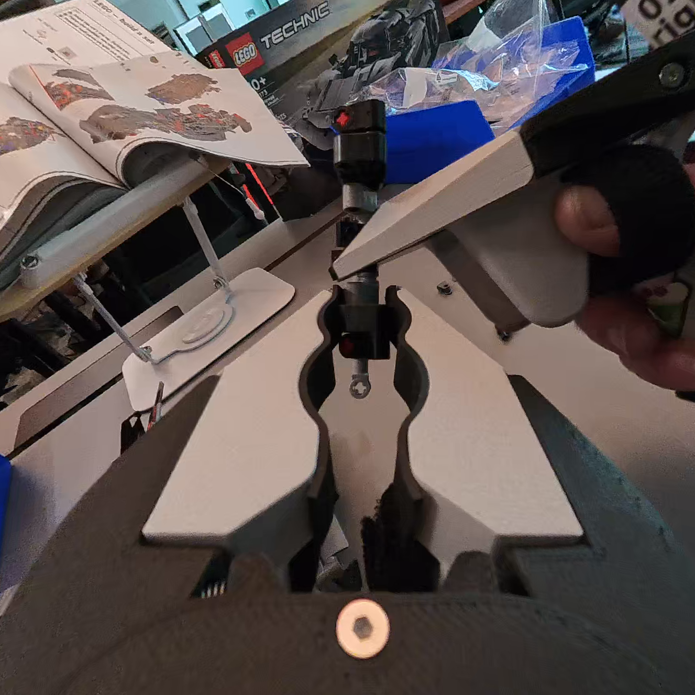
The distance from the camera to pixel column 320, row 11 comes out to 0.590 meters.
From the viewpoint of this photo, pixel column 128, row 309 is 1.391 meters away.
The scene depth at pixel column 600, row 482 is 0.069 meters.
As the crow flies, pixel column 482, row 208 to pixel column 412, row 373 is 0.057 meters.
From the lens, pixel column 405, row 25 is about 0.659 meters away.
Comparing pixel column 482, row 208 with pixel column 412, row 373, the object at greater depth is pixel column 482, row 208.
Pixel column 376, row 365 lies at roughly 0.355 meters from the camera.
